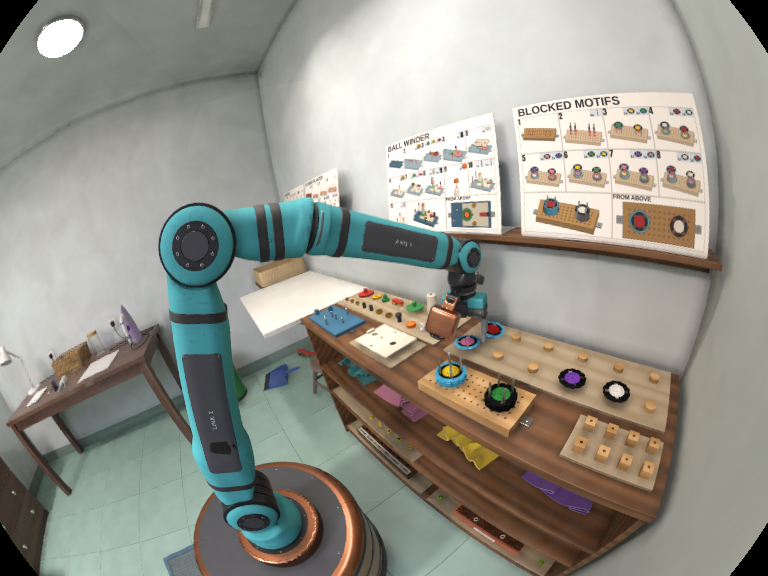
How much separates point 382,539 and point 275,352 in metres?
1.88

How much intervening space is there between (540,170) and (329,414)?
5.481 feet

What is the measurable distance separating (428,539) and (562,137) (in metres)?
1.36

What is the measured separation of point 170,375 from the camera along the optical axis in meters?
1.69

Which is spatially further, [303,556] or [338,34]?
[338,34]

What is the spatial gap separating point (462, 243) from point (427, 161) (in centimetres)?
30.0

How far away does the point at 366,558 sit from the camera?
1.597 ft

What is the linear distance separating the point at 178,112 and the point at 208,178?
665 mm

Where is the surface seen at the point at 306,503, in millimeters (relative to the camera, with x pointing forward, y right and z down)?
(577, -220, 612)

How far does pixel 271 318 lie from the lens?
1.23 meters

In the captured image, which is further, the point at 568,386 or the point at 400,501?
the point at 400,501

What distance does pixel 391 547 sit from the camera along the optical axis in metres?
0.73

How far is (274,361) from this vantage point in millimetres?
2271

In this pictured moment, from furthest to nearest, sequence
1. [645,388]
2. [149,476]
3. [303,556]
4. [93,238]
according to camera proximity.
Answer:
[93,238] > [149,476] > [303,556] > [645,388]

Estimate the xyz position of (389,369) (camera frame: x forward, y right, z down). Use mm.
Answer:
(711, 15, 220)

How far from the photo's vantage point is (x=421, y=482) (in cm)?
96.4

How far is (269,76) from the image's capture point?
1504 mm

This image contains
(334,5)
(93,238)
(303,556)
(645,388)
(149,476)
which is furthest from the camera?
(93,238)

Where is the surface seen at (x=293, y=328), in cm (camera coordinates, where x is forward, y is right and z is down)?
(235.4, -82.2, 36.8)

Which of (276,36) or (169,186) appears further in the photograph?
(169,186)

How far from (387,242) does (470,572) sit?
3.822ft

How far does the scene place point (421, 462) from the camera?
814 millimetres

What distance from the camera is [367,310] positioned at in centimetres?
109.0
